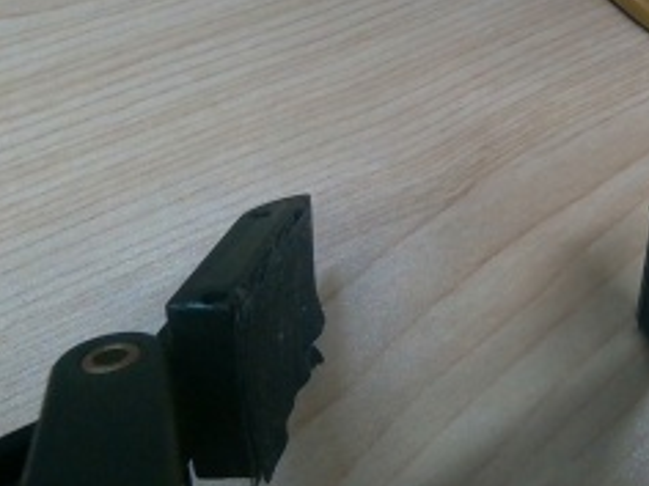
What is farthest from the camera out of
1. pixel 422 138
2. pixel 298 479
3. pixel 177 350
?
pixel 422 138

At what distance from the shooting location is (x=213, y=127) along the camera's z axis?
133mm

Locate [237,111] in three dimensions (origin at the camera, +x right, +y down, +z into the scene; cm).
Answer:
(-1.8, -2.9, 13.4)

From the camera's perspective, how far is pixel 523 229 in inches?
4.41

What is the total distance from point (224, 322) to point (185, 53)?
3.66 inches

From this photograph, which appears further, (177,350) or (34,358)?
(34,358)

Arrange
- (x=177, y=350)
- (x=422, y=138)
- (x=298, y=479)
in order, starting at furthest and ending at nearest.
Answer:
(x=422, y=138) → (x=298, y=479) → (x=177, y=350)

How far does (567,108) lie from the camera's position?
4.74 inches

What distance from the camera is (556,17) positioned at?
0.427 ft

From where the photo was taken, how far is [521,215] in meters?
0.113

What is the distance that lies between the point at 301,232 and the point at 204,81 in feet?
0.210

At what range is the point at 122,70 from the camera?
0.470 ft

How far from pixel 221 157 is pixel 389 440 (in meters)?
0.067

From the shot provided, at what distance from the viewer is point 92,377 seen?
0.218 feet

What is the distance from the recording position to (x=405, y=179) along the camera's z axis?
0.395 feet

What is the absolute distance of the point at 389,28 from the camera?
13.7cm

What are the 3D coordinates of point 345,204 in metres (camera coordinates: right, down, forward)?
(0.005, -0.008, 0.121)

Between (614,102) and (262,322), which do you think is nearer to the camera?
(262,322)

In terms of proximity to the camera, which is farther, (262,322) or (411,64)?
(411,64)

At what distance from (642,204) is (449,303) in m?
0.043

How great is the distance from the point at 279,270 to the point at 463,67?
7.4cm

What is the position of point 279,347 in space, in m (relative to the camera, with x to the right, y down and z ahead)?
(-0.005, 0.014, 0.080)
